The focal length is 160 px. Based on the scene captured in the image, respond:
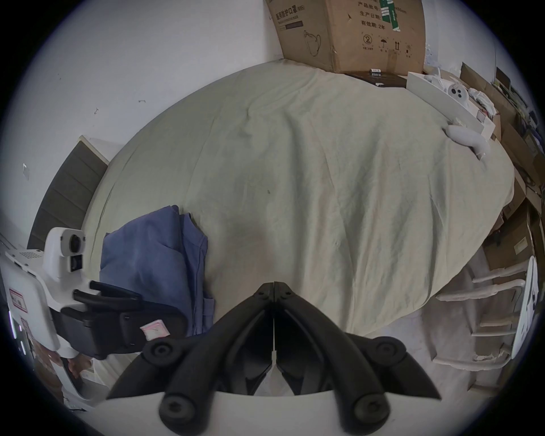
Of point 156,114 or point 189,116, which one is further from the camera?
point 156,114

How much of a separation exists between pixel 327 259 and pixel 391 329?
10.3cm

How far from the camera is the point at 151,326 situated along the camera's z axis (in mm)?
85

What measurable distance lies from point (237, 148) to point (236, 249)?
17.5 centimetres

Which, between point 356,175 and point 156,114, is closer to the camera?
point 356,175

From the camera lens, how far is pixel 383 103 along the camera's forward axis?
0.235 meters

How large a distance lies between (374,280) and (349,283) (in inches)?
1.00

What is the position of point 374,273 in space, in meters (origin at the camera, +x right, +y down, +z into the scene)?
(0.095, 0.051, 0.124)

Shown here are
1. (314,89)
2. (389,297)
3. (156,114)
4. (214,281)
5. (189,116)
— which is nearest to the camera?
(389,297)

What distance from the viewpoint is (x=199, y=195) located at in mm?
227

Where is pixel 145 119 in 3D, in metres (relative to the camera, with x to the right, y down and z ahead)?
(-0.843, -0.661, 0.715)

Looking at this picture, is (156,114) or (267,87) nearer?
(267,87)

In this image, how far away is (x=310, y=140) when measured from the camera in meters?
0.218

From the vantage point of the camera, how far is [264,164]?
219 millimetres

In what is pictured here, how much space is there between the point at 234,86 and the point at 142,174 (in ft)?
1.533

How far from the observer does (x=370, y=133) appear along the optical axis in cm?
20.1

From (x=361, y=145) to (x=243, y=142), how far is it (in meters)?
0.191

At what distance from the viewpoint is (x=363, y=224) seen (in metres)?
0.147

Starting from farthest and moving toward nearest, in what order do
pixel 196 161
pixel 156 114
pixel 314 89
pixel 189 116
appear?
pixel 156 114, pixel 189 116, pixel 314 89, pixel 196 161

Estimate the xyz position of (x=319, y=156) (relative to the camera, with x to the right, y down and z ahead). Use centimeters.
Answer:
(6.3, -8.3, 20.0)

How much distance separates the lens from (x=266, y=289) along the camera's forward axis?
0.313 feet

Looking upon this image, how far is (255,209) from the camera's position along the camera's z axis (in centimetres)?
18.9

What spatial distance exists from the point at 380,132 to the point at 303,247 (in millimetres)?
227
